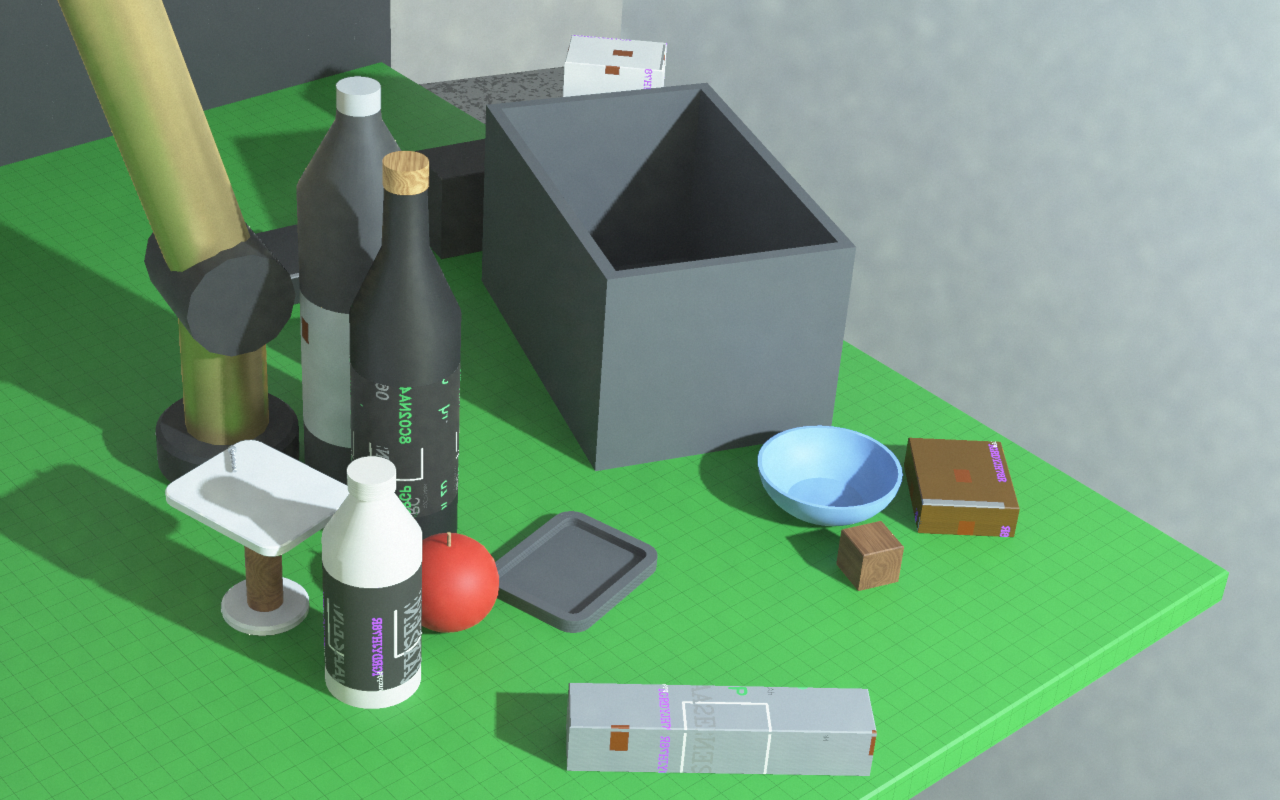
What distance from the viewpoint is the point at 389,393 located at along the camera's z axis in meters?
1.40

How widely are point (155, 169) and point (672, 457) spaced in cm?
46.1

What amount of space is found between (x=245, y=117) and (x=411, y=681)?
34.61 inches

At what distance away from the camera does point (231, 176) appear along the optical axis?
1949mm

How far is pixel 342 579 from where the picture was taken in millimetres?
1291

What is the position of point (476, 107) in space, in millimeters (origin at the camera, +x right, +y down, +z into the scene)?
(-330, -590, 4158)

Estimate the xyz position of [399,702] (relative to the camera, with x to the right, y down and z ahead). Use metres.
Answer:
(-0.158, 0.198, 1.350)

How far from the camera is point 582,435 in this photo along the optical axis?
160.2cm

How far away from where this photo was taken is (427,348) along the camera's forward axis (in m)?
1.38

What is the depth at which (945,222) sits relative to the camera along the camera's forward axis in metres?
2.13

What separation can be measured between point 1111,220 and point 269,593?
950 mm

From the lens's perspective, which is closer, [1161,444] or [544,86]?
[1161,444]

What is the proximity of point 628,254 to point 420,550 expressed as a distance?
0.60 m

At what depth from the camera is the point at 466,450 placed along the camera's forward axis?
1.60m

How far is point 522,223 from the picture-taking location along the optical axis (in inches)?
65.83

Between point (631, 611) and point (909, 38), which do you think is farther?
point (909, 38)

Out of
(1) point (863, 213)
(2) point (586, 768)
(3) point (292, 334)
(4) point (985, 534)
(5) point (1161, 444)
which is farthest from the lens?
(1) point (863, 213)
